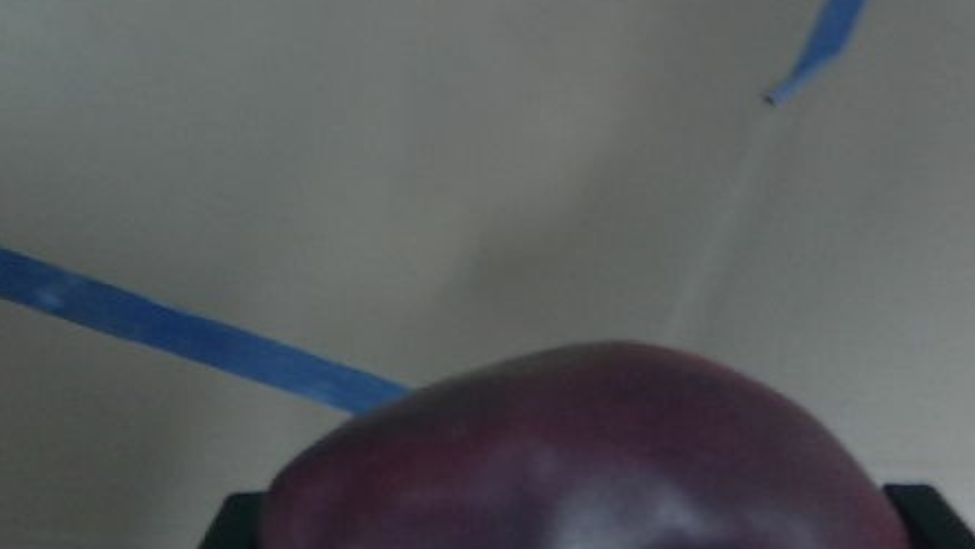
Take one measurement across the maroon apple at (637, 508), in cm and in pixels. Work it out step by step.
Real size ≈ 8.6 cm
Edges: (265, 508), (890, 508)
Size in pixels = 890 - 265 = 625 px
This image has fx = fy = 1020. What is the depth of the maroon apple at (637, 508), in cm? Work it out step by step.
Depth = focal length × real size / size in pixels = 1020 × 8.6 / 625 = 14.0 cm
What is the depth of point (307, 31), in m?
0.221
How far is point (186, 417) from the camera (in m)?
0.224
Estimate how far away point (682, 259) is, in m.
0.247
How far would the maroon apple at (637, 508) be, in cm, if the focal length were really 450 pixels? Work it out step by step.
Depth = focal length × real size / size in pixels = 450 × 8.6 / 625 = 6.2 cm
